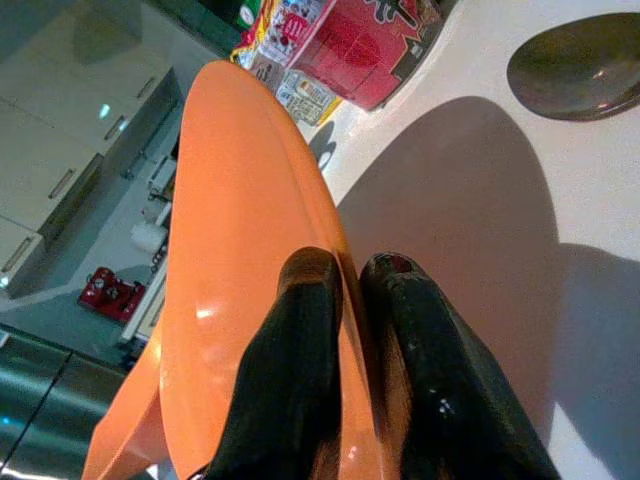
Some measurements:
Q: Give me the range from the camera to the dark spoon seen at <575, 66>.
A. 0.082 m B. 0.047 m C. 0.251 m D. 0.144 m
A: D
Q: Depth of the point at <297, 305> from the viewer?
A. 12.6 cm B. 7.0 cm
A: B
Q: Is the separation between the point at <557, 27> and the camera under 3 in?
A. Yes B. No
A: B
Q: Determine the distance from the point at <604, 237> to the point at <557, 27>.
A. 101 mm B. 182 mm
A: A
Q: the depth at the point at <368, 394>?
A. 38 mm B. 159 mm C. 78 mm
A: C
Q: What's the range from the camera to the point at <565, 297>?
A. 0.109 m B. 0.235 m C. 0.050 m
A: A
